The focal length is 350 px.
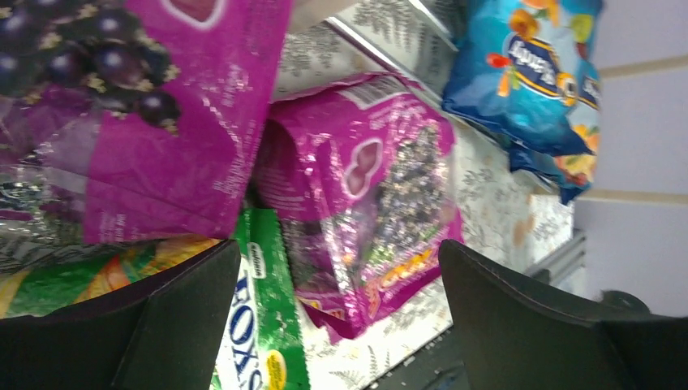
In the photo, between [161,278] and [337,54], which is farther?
[337,54]

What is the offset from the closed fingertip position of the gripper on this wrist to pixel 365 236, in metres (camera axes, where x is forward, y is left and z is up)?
(0.053, -0.014, -0.003)

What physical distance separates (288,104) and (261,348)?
0.472ft

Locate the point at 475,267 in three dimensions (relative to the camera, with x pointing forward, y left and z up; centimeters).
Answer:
(10.7, -4.0, -2.1)

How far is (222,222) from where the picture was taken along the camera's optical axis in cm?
15.3

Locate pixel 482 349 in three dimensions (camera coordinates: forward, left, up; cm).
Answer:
(10.2, -4.0, -4.4)

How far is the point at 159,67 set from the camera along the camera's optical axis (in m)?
0.117

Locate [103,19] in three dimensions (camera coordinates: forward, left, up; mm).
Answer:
(108, 76, 56)

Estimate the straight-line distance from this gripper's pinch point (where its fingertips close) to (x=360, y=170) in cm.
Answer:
5.2

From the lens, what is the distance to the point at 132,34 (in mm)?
112

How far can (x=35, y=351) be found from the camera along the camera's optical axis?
50 mm

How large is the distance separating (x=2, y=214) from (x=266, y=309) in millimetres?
130

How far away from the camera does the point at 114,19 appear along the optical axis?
4.29 inches

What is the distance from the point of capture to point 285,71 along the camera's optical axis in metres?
0.224

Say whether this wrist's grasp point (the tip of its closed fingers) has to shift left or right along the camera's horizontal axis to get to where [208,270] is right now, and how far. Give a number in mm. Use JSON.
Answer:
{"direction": "left", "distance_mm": 42}

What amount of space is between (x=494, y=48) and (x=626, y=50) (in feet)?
1.506

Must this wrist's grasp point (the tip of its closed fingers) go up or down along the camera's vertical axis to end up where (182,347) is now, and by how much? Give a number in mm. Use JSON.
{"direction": "down", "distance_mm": 21}

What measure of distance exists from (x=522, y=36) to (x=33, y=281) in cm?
35.3

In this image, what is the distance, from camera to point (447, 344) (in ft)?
1.254

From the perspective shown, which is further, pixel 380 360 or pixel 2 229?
pixel 380 360

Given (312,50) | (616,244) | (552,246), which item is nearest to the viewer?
(312,50)

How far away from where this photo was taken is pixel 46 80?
107 millimetres

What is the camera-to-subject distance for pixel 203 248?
174 mm

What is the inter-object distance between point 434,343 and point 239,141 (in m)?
0.318

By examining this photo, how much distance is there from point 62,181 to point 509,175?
0.455 meters

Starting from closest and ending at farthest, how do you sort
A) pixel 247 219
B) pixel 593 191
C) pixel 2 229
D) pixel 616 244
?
1. pixel 2 229
2. pixel 247 219
3. pixel 593 191
4. pixel 616 244
